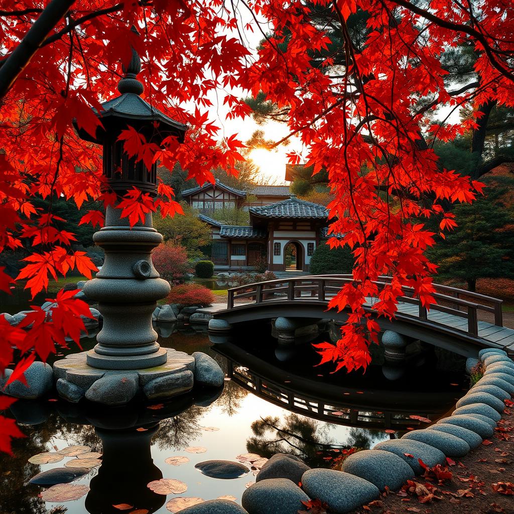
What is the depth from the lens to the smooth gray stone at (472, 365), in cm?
692.6
